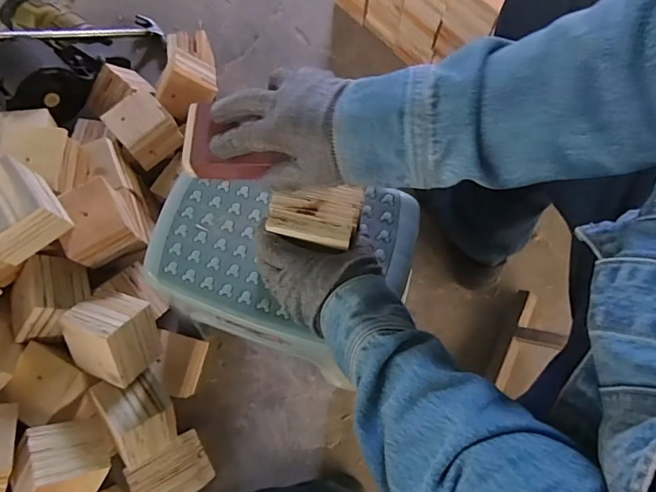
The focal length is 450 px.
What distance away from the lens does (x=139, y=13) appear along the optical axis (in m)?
1.033

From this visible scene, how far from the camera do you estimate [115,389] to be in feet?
2.031

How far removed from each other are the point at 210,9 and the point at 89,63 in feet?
1.034

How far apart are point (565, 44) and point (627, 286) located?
17.0 centimetres

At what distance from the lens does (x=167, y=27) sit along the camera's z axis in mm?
1035

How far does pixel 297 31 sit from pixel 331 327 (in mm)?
849

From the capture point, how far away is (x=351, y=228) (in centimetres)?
45.5

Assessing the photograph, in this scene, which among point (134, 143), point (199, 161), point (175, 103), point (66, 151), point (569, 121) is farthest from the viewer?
point (175, 103)

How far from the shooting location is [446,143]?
35.8 cm

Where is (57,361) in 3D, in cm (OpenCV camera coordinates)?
(-40.3, 17.2, 65.5)

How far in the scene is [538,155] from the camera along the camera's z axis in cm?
35.2

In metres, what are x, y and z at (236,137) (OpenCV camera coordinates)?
(-0.085, -0.100, 0.417)

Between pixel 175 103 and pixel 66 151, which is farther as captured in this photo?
pixel 175 103

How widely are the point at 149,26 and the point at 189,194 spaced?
0.669 meters

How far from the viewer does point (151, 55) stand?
0.994m

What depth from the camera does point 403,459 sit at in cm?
31.0

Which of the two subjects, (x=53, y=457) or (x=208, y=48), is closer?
(x=53, y=457)

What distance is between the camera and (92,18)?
1053mm

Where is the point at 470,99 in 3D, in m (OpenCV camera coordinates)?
(0.104, -0.108, 0.341)

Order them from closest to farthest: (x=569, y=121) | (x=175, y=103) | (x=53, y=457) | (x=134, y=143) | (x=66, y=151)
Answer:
(x=569, y=121)
(x=53, y=457)
(x=66, y=151)
(x=134, y=143)
(x=175, y=103)

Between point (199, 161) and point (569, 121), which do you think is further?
point (199, 161)

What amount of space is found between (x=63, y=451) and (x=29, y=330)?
17.6 cm

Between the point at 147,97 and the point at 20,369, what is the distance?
0.478 m
